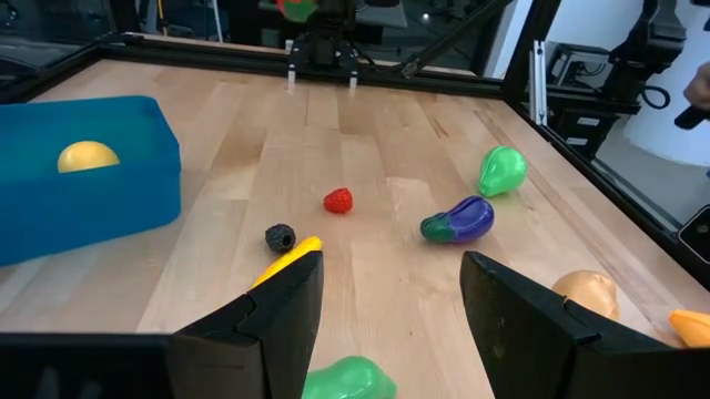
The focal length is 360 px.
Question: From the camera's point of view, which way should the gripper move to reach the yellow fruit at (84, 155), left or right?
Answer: Left.

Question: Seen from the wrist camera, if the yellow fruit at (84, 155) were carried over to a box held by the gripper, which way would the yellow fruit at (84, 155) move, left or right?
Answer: Right.

